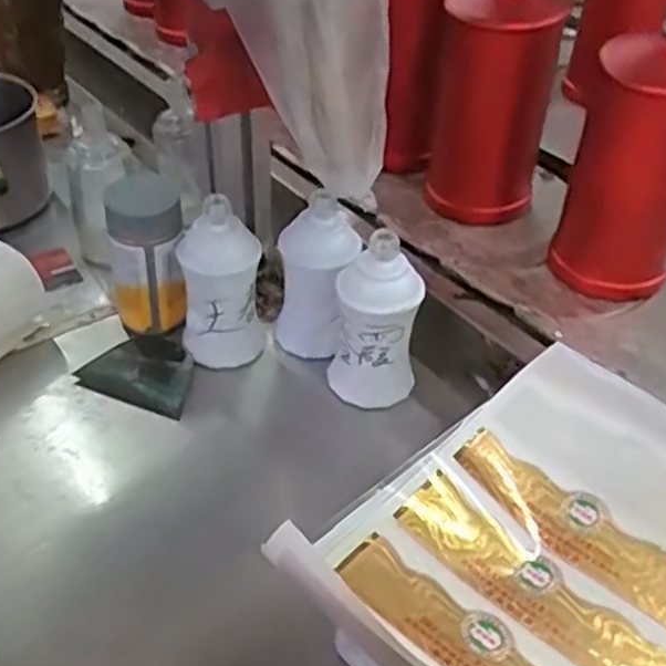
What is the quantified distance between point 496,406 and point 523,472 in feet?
0.15

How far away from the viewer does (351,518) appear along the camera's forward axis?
370 millimetres

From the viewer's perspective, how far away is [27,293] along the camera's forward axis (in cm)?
55.3

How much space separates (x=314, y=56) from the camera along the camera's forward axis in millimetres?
410

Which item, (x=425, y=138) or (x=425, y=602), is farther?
(x=425, y=138)

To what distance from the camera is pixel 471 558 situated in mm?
368

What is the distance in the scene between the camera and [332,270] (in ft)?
1.69

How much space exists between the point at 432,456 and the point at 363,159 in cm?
16.3

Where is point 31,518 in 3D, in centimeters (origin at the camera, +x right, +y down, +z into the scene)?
(-18.3, 11.2, 44.8)

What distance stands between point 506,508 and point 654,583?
7.7 cm

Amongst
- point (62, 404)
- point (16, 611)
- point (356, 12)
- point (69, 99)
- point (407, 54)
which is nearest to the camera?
point (356, 12)

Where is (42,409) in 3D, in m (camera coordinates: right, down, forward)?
(-0.198, 0.052, 0.508)

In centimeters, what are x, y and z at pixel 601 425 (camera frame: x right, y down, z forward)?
(15.2, 5.3, 43.8)

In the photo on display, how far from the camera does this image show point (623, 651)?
1.124 ft

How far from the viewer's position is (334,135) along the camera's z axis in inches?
16.54

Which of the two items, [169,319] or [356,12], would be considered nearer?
[356,12]

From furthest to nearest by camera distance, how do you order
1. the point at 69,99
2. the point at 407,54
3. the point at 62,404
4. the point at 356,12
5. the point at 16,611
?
the point at 69,99, the point at 407,54, the point at 62,404, the point at 16,611, the point at 356,12

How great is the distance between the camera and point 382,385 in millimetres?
529

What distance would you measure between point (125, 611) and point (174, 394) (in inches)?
5.74

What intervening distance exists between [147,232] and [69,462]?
16.6cm

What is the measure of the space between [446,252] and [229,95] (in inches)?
8.19

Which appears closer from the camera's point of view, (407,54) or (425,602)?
(425,602)

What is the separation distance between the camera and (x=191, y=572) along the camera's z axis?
19.48 inches
